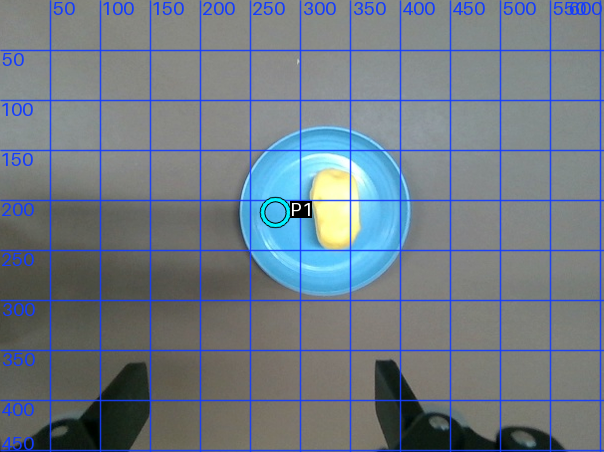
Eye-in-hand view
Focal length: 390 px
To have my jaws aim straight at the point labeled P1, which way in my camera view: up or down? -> up
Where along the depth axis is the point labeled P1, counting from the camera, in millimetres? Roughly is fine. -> 464
